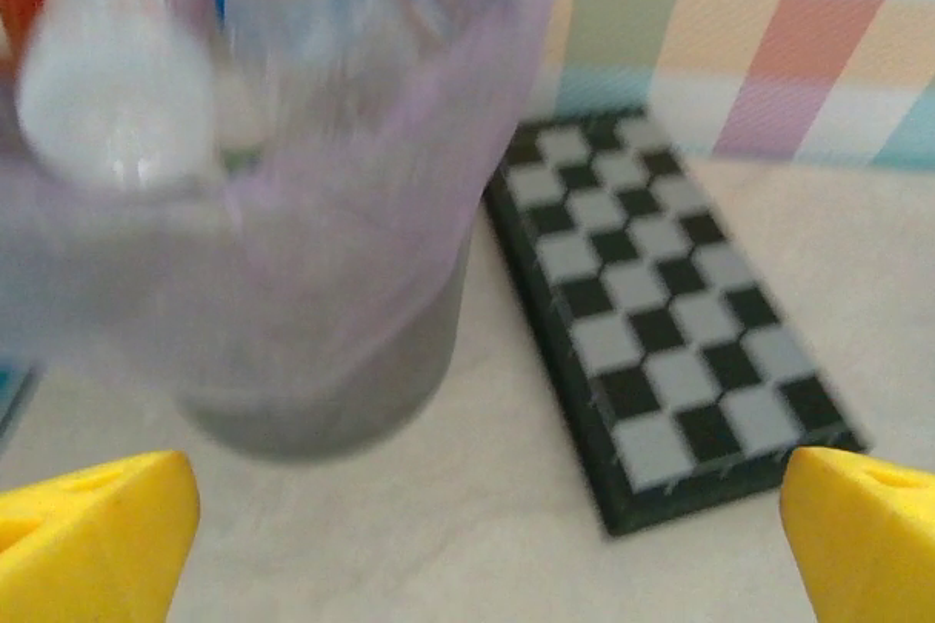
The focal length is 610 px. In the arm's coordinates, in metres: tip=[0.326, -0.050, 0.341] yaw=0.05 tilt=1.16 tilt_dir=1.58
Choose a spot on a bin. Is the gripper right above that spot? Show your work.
Bin: pixel (323, 300)
Where the gripper would land: below the picture
Gap right in the picture ≈ -0.050 m
Gap up in the picture ≈ 0.088 m
Picture right, in the arm's axes = (cos(yaw), sin(yaw)) = (cos(0.05), sin(0.05)) = (0.999, 0.050)
Picture up, in the arm's axes = (-sin(yaw), cos(yaw)) = (-0.050, 0.999)
Move = gap right × picture right + gap up × picture up = -0.050 × (0.999, 0.050) + 0.088 × (-0.050, 0.999) = (-0.054, 0.085) m
New position = tip + move = (0.326, -0.050) + (-0.054, 0.085) = (0.272, 0.035) m
Distance to move = √((-0.054)² + 0.085²) = 0.101 m
Lined up (within 0.02 m)? 0.101 ≥ 0.02, so no
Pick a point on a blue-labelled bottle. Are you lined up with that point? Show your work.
Blue-labelled bottle: pixel (300, 0)
Where the gripper would land: below the picture
Gap right in the picture ≈ -0.066 m
Gap up in the picture ≈ 0.185 m
Picture right, in the arm's axes = (cos(yaw), sin(yaw)) = (cos(0.05), sin(0.05)) = (0.999, 0.050)
Picture up, in the arm's axes = (-sin(yaw), cos(yaw)) = (-0.050, 0.999)
Move = gap right × picture right + gap up × picture up = -0.066 × (0.999, 0.050) + 0.185 × (-0.050, 0.999) = (-0.075, 0.182) m
New position = tip + move = (0.326, -0.050) + (-0.075, 0.182) = (0.251, 0.132) m
Distance to move = √((-0.075)² + 0.182²) = 0.197 m
Lined up (within 0.02 m)? 0.197 ≥ 0.02, so no
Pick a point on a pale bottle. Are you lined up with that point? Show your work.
Pale bottle: pixel (108, 69)
Where the gripper would land: below the picture
Gap right in the picture ≈ -0.110 m
Gap up in the picture ≈ 0.124 m
Picture right, in the arm's axes = (cos(yaw), sin(yaw)) = (cos(0.05), sin(0.05)) = (0.999, 0.050)
Picture up, in the arm's axes = (-sin(yaw), cos(yaw)) = (-0.050, 0.999)
Move = gap right × picture right + gap up × picture up = -0.110 × (0.999, 0.050) + 0.124 × (-0.050, 0.999) = (-0.116, 0.118) m
New position = tip + move = (0.326, -0.050) + (-0.116, 0.118) = (0.210, 0.068) m
Distance to move = √((-0.116)² + 0.118²) = 0.165 m
Lined up (within 0.02 m)? 0.165 ≥ 0.02, so no
